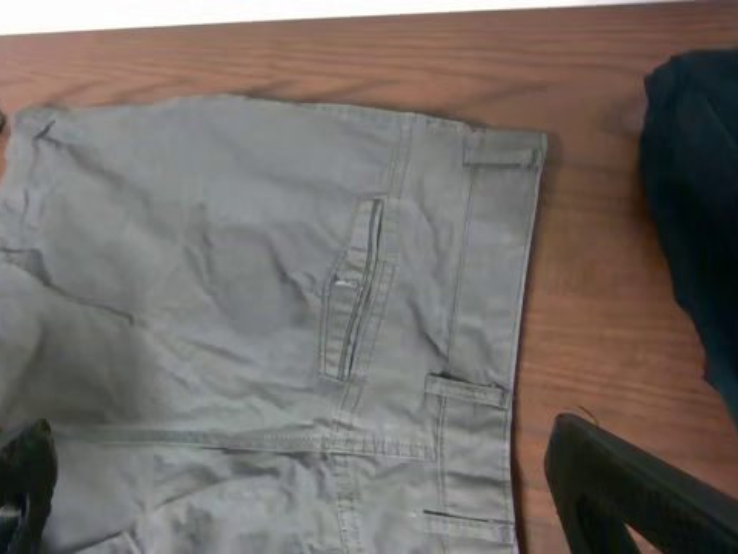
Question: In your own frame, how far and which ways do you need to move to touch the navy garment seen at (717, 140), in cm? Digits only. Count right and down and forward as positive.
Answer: (21.4, -2.8, 18.9)

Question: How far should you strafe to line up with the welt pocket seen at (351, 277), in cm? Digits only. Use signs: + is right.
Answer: 3.8

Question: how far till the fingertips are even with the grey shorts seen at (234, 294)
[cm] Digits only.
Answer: 27.8

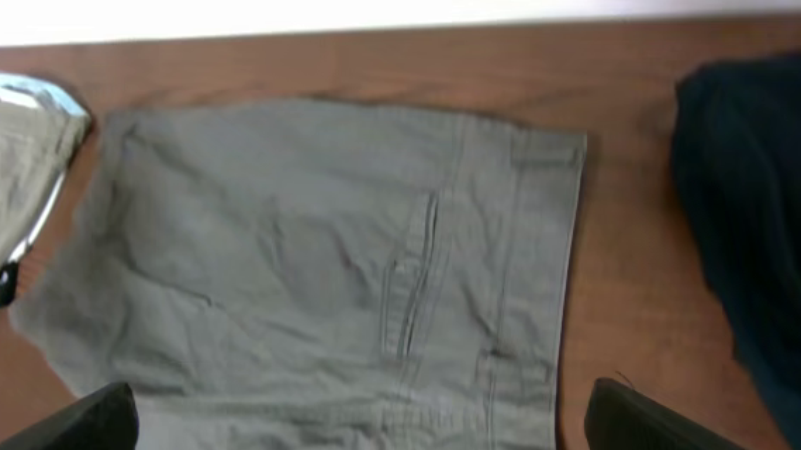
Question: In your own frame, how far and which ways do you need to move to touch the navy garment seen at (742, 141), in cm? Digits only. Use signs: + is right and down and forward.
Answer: (21.6, -2.2, 18.8)

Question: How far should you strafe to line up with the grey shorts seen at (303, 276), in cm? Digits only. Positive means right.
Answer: -4.9

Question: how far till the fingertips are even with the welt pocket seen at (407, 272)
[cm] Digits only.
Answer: 25.2

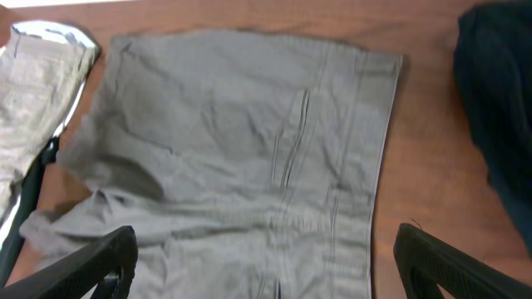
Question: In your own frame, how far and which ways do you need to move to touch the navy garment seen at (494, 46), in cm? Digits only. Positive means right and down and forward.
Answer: (21.2, -5.4, 19.4)

